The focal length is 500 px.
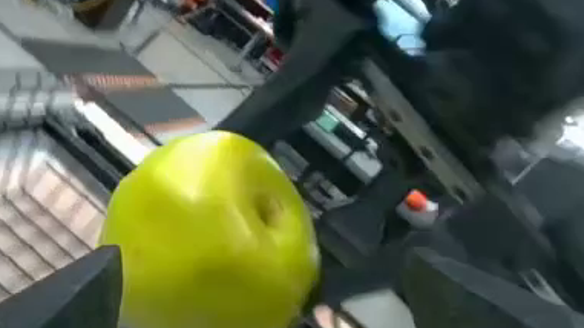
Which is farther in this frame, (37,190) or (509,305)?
(37,190)

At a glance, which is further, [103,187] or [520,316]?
[103,187]

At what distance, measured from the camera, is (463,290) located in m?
0.088

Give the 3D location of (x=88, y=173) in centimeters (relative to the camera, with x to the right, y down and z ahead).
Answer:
(-24.3, 1.2, 56.4)

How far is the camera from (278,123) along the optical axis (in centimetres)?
21.5

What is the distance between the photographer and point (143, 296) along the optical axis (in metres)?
0.148

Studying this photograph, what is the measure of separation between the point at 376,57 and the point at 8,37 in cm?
307.8

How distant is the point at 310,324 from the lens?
1.964ft

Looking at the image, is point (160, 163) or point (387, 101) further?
point (387, 101)

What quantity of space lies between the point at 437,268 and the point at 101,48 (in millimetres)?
3927

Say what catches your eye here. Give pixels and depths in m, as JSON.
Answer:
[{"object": "apple", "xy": [210, 241], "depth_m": 0.149}]

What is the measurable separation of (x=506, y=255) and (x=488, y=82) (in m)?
0.064

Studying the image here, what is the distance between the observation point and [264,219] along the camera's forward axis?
0.545ft

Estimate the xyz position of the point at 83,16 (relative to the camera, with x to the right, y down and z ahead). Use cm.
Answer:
(-163.3, -116.3, 373.5)

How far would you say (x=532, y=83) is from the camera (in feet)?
0.606

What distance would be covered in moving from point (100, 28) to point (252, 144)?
4115 millimetres

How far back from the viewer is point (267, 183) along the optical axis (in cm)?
17.6

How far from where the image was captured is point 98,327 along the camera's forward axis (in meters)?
0.085
